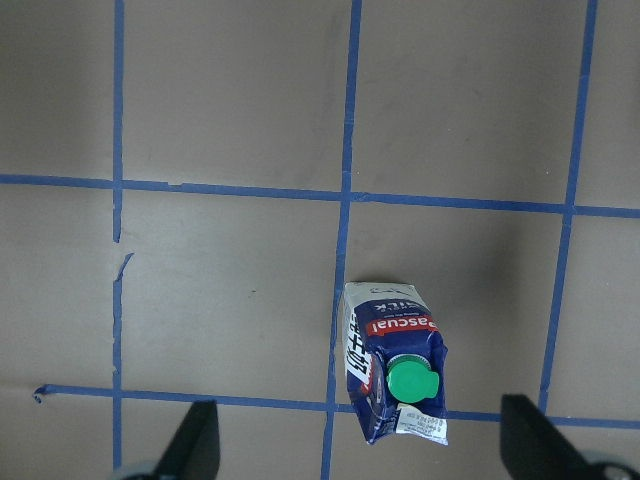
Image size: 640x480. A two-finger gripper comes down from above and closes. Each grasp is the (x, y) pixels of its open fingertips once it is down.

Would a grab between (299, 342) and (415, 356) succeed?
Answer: No

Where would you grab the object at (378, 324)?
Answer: [[343, 413], [458, 378]]

